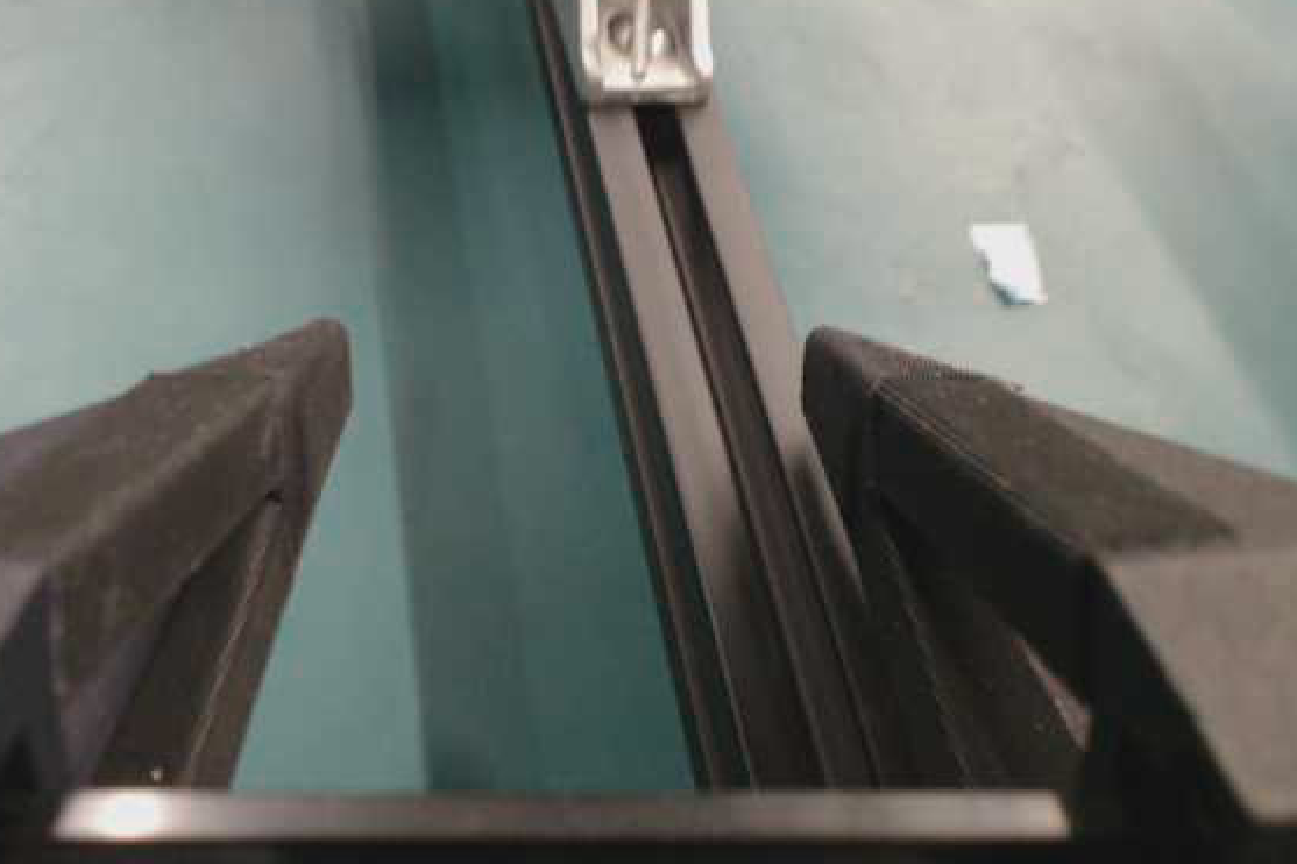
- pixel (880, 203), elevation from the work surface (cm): 0.0
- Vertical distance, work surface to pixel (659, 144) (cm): 3.3
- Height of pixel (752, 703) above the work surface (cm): 3.6
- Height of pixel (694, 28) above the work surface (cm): 4.4
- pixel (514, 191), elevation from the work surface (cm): 0.0
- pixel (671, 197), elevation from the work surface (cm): 3.2
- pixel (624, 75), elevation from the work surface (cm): 4.0
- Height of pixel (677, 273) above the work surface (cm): 3.1
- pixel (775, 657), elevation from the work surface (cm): 3.5
